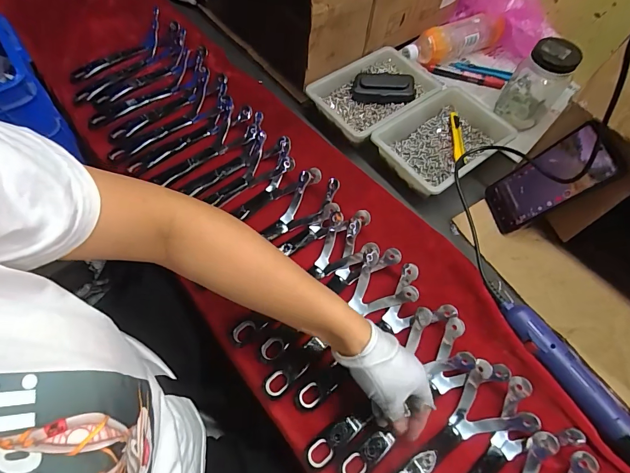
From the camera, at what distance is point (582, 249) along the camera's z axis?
0.60 m

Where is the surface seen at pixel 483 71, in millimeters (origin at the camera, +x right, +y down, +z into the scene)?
(332, -326, 707)

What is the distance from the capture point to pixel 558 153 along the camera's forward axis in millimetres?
474

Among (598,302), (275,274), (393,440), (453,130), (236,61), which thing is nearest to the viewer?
(275,274)

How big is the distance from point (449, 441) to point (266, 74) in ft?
2.24

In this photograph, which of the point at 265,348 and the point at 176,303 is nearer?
the point at 265,348

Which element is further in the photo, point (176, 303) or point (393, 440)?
point (176, 303)

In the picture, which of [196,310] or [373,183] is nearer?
[373,183]

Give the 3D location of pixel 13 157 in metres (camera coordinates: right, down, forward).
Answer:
(-0.183, -0.048, 0.217)

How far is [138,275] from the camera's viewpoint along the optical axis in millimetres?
639

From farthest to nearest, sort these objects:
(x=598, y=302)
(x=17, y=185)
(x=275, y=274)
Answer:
(x=598, y=302)
(x=275, y=274)
(x=17, y=185)

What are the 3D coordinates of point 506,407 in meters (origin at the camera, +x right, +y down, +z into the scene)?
(0.229, 0.204, 0.427)

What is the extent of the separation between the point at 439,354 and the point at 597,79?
36.8 cm

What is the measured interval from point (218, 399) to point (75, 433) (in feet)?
1.33

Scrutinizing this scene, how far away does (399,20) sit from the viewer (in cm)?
64.3

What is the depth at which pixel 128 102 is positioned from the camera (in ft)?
2.13

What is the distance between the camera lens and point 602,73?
400mm

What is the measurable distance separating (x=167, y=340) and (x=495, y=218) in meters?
0.59

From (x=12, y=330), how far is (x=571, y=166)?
1.914 feet

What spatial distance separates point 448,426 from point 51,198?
449mm

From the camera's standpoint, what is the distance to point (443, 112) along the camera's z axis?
635 millimetres

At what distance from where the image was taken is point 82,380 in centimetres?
22.5

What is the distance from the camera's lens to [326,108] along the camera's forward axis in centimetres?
60.5
